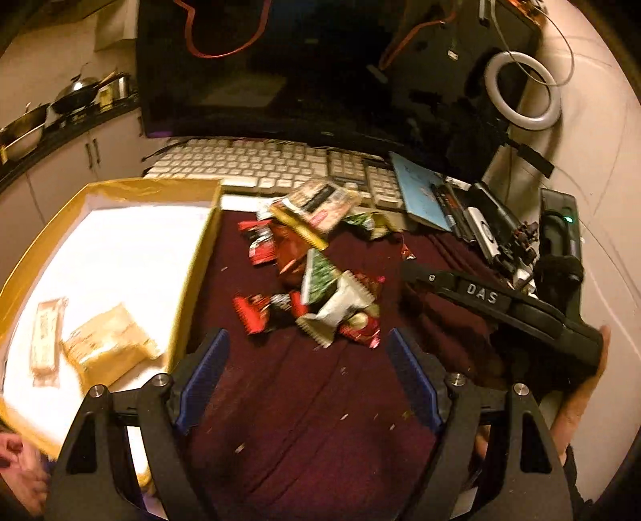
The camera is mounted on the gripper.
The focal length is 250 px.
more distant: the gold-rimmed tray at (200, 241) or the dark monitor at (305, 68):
the dark monitor
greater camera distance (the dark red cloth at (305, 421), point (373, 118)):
point (373, 118)
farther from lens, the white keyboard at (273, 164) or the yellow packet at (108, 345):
the white keyboard
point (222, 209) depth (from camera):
303 mm
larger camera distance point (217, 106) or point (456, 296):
point (217, 106)
